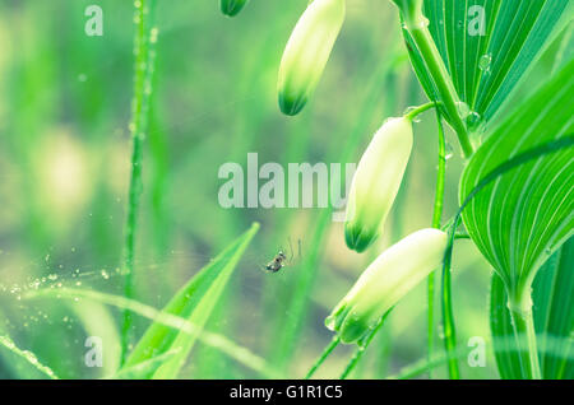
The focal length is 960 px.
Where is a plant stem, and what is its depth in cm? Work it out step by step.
Pixel: (438, 227)
Opposite edges: (430, 377), (438, 110)
Size in the image = √((438 − 430)² + (377 − 110)²) = 267 px
Physical size ≈ 3.7 cm
Depth = focal length × physical size / size in the image = 960 × 3.7 / 267 = 13.3 cm
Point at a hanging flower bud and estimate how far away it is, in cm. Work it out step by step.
Pixel: (376, 182)
Opposite edges: (352, 248), (401, 117)
Size in the image = √((401 − 352)² + (248 − 117)²) = 140 px
Physical size ≈ 1.8 cm
Depth = focal length × physical size / size in the image = 960 × 1.8 / 140 = 12.3 cm
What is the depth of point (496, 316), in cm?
14.4
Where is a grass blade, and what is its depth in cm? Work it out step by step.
Pixel: (190, 310)
Opposite edges: (148, 376), (255, 223)
Size in the image = √((255 − 148)² + (376 − 223)²) = 187 px
Physical size ≈ 2.8 cm
Depth = focal length × physical size / size in the image = 960 × 2.8 / 187 = 14.4 cm
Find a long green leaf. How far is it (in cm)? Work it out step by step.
Pixel: (157, 319)
Opposite edges: (32, 291), (274, 375)
Size in the image = √((274 − 32)² + (375 − 291)²) = 256 px
Physical size ≈ 4.1 cm
Depth = focal length × physical size / size in the image = 960 × 4.1 / 256 = 15.4 cm
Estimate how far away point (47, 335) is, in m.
0.189
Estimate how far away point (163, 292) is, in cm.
17.6
